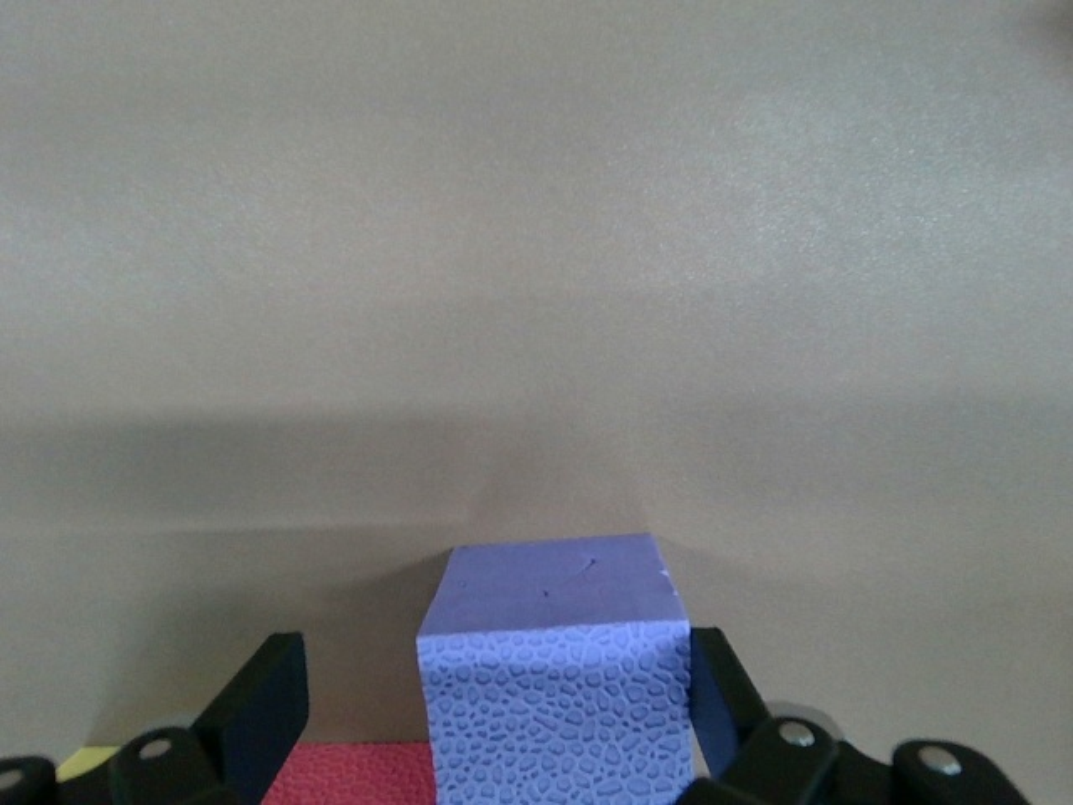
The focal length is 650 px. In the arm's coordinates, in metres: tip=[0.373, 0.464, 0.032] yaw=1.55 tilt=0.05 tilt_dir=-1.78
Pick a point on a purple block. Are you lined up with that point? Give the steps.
Purple block: pixel (554, 663)
Spot straight below the gripper: (497, 641)
Gap right in the image ≈ 0.015 m
Gap up in the image ≈ 0.008 m (as if seen from straight overhead; perspective puts the point's pixel below the landing spot)
Image right, in the arm's axes = (cos(yaw), sin(yaw)) = (cos(1.55), sin(1.55)) = (0.021, 1.000)
Image up, in the arm's axes = (-sin(yaw), cos(yaw)) = (-1.000, 0.021)
Move = gap right × image right + gap up × image up = 0.015 × (0.021, 1.000) + 0.008 × (-1.000, 0.021) = (-0.008, 0.015) m
New position = tip + move = (0.373, 0.464) + (-0.008, 0.015) = (0.365, 0.479) m
Distance to move = √((-0.008)² + 0.015²) = 0.017 m
Lined up (within 0.02 m)? 0.017 < 0.02, so yes
